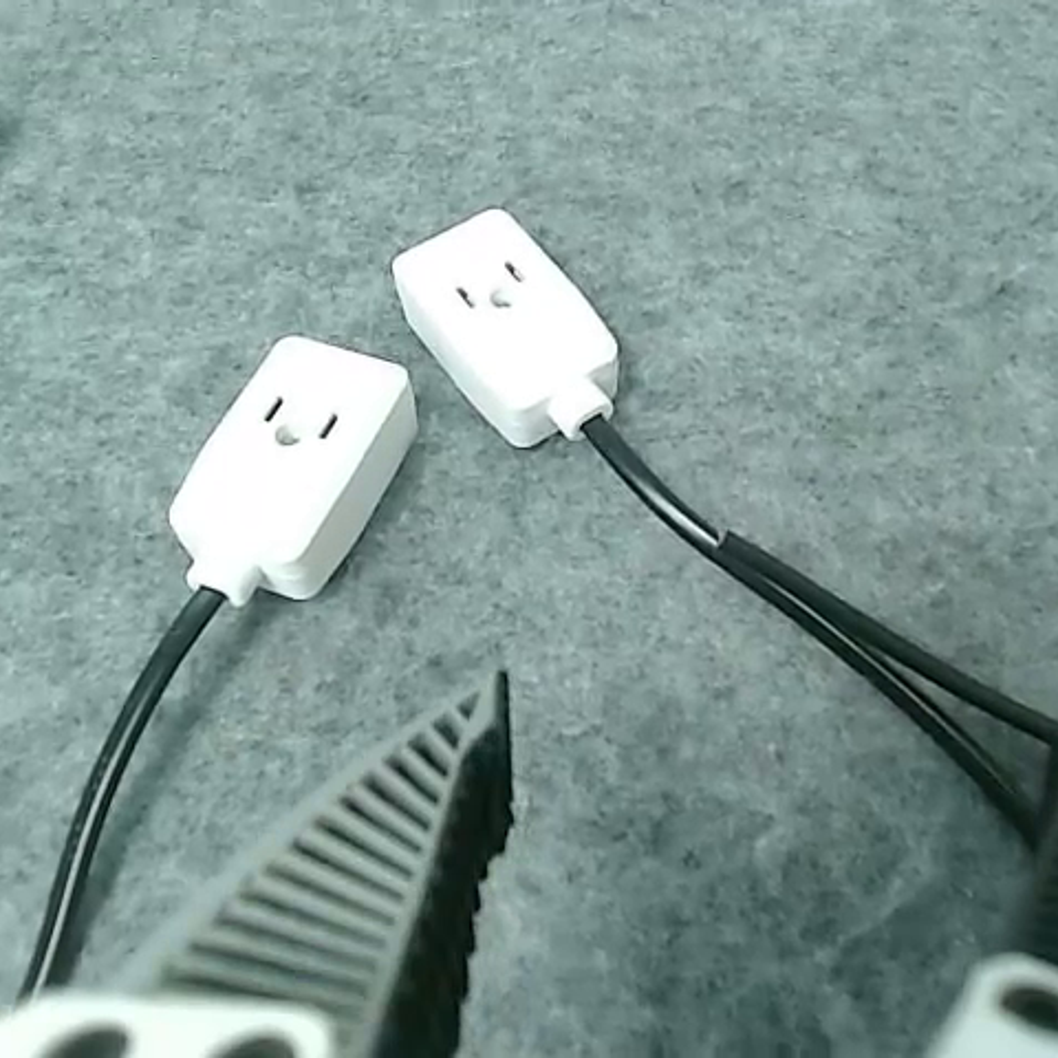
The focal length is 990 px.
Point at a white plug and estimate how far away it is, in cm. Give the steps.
Position in the image: (294, 468)
Endpoints: (223, 591), (359, 356)
Span in pixels = √((359 − 223)² + (591 − 356)²) = 272 px
Real span ≈ 5.2 cm
Distance = focal length × real span / span in pixels = 990 × 5.2 / 272 = 18.9 cm
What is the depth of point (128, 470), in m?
0.208
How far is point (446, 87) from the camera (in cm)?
26.0
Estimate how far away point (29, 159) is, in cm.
24.4
